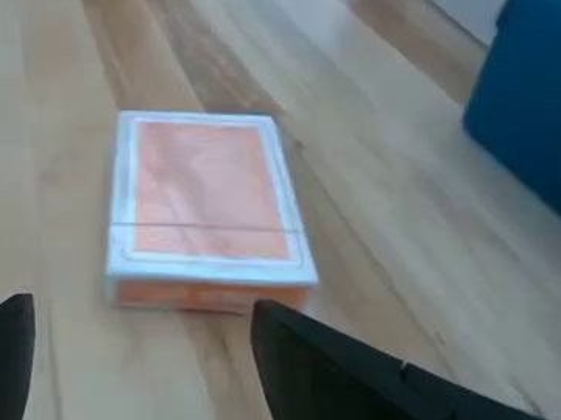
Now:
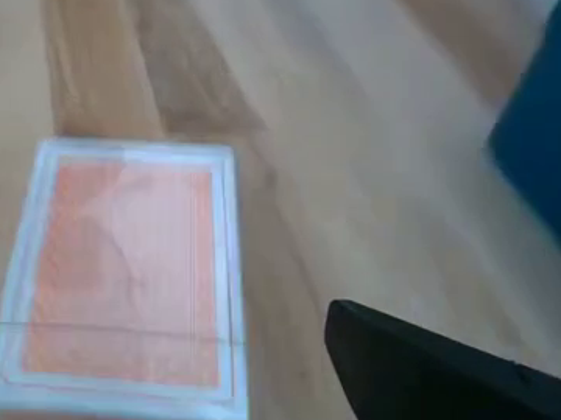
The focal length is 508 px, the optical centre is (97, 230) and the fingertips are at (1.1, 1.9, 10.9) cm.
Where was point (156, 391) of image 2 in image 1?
[243, 262]
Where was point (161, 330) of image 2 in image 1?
[239, 225]
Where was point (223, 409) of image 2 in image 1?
[297, 272]
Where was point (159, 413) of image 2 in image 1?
[248, 274]
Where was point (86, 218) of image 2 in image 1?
[168, 158]
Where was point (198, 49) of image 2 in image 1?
[225, 62]
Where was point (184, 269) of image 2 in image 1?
[250, 188]
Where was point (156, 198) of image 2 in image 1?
[220, 145]
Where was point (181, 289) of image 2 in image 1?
[250, 200]
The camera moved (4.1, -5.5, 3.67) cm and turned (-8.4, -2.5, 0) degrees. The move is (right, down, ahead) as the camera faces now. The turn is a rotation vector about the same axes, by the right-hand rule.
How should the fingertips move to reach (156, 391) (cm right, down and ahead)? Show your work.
Same point in image 1: (243, 262)
Lens distortion: small
With the camera's turn undone = (243, 262) rotated by (8.4, 2.5, 0) degrees = (268, 187)
Disparity in y = 187 - 391 = -204 px
Pixels from centre = 187 - 230 = -43 px
Depth = (focal length * move down - pixels from centre * move ahead) / disparity = (508 * (-5.5) - (-43) * 3.67) / (-204) = (-2794 - (-157.81)) / (-204) = -2636.19 / (-204) = 12.9 cm
Right of the camera = (x - centre x) * depth / focal length = (156 - 97) * 12.9 / 508 = 1.5 cm
Down from the camera = (y - centre y) * depth / focal length = (391 - 230) * 12.9 / 508 = 4.1 cm
From the fingertips = (right, down, depth) - fingertips = (1.5, 4.1, 12.9) - (1.1, 1.9, 10.9) = (0.4, 2.2, 2.0) cm
Between the fingers? no
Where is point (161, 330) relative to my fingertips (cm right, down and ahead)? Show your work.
Same point in image 1: (239, 225)
Lens distortion: small
With the camera's turn undone = (239, 225) rotated by (8.4, 2.5, 0) degrees = (265, 149)
Disparity in y = 149 - 330 = -181 px
Pixels from centre = 149 - 230 = -81 px
Depth = (focal length * move down - pixels from centre * move ahead) / disparity = (508 * (-5.5) - (-81) * 3.67) / (-181) = (-2794 - (-297.27)) / (-181) = -2496.73 / (-181) = 13.8 cm
Right of the camera = (x - centre x) * depth / focal length = (161 - 97) * 13.8 / 508 = 1.7 cm
Down from the camera = (y - centre y) * depth / focal length = (330 - 230) * 13.8 / 508 = 2.7 cm
From the fingertips = (right, down, depth) - fingertips = (1.7, 2.7, 13.8) - (1.1, 1.9, 10.9) = (0.6, 0.8, 2.9) cm
Between the fingers? no
